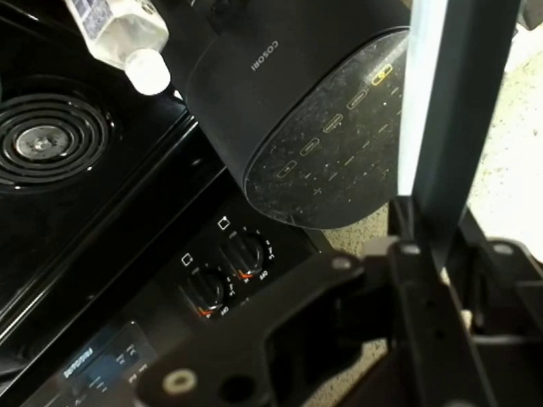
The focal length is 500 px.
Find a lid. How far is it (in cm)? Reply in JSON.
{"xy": [147, 73], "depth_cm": 41.4}
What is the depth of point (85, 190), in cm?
68.7
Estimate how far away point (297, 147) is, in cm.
47.0
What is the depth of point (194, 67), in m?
0.518
